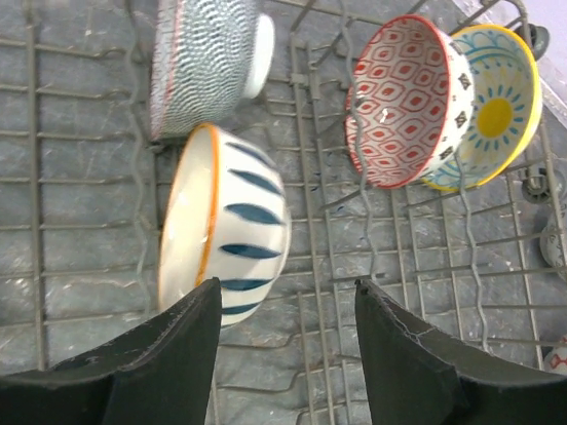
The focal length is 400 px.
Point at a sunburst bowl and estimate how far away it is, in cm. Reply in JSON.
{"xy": [505, 117], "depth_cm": 32.2}
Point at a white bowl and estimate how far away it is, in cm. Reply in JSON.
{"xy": [227, 221], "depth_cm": 16.8}
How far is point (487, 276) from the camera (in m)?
0.37
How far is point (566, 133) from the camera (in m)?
0.48
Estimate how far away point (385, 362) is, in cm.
10.1
